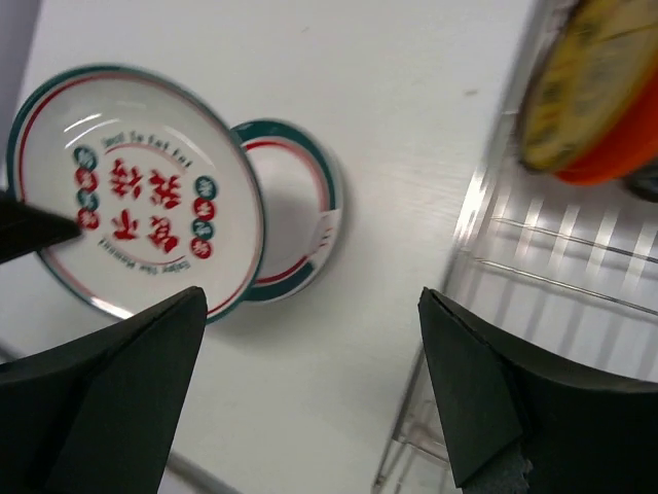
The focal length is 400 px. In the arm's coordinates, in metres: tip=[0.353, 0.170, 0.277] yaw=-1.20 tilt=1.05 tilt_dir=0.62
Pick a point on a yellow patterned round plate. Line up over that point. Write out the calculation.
Yellow patterned round plate: at (591, 72)
Spot straight below the gripper: (429, 299)
Offset right in the image ≈ 0.126 m
Offset up in the image ≈ 0.151 m
Image right, in the arm's axes = (cos(yaw), sin(yaw)) = (cos(-1.20), sin(-1.20)) = (0.362, -0.932)
Image up, in the arm's axes = (-sin(yaw), cos(yaw)) = (0.932, 0.362)
Move = offset right * image right + offset up * image up = 0.126 * (0.362, -0.932) + 0.151 * (0.932, 0.362) = (0.186, -0.063) m
Target = tip + move = (0.353, 0.170) + (0.186, -0.063) = (0.539, 0.107) m
Distance to move = sqrt(0.186^2 + (-0.063)^2) = 0.196 m
Lined up before the move (within 0.02 m)? 0.196 >= 0.02, so no
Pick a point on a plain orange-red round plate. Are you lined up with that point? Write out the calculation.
Plain orange-red round plate: at (627, 139)
Spot straight below the gripper: (429, 299)
Offset right in the image ≈ 0.136 m
Offset up in the image ≈ 0.092 m
Image right, in the arm's axes = (cos(yaw), sin(yaw)) = (cos(-1.20), sin(-1.20)) = (0.362, -0.932)
Image up, in the arm's axes = (-sin(yaw), cos(yaw)) = (0.932, 0.362)
Move = offset right * image right + offset up * image up = 0.136 * (0.362, -0.932) + 0.092 * (0.932, 0.362) = (0.135, -0.093) m
Target = tip + move = (0.353, 0.170) + (0.135, -0.093) = (0.488, 0.077) m
Distance to move = sqrt(0.135^2 + (-0.093)^2) = 0.164 m
Lined up (within 0.02 m)? 0.164 >= 0.02, so no
